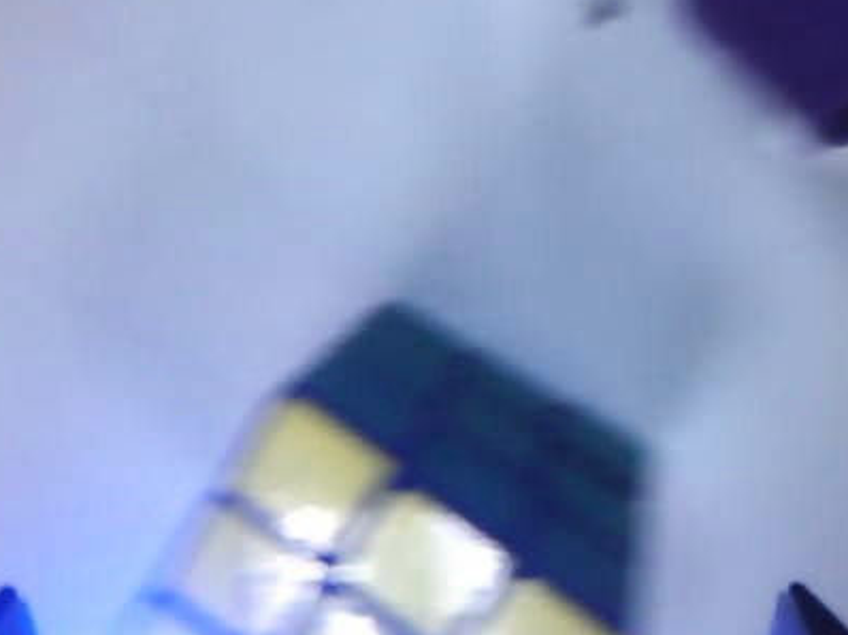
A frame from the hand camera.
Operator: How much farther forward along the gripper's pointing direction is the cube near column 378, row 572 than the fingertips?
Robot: About 27 mm
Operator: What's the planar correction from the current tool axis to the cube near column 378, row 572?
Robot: Left 8 mm, down 30 mm
